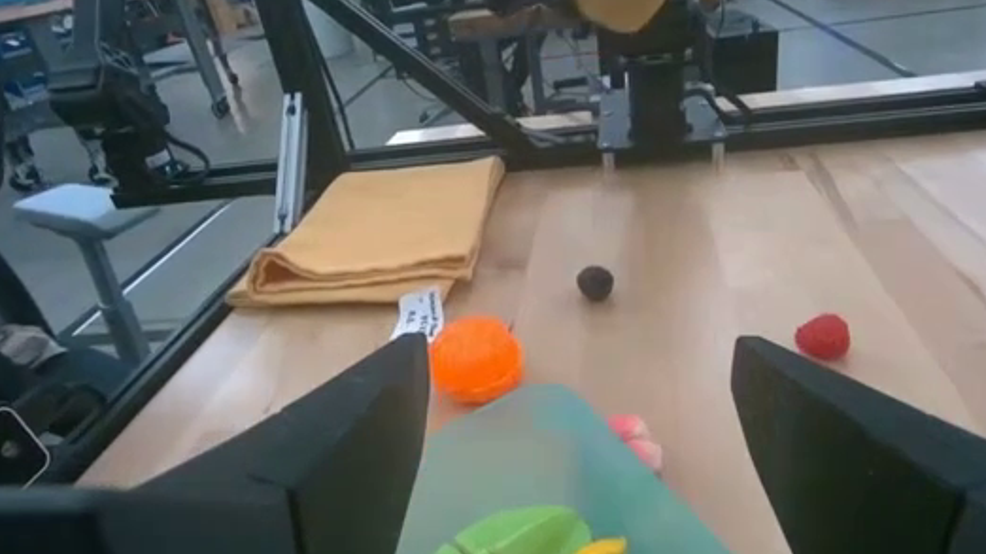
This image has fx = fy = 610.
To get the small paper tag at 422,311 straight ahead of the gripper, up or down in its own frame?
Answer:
Down
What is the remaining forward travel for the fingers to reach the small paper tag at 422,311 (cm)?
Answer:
28.7 cm
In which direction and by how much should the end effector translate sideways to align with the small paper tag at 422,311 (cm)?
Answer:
Left by 8.6 cm
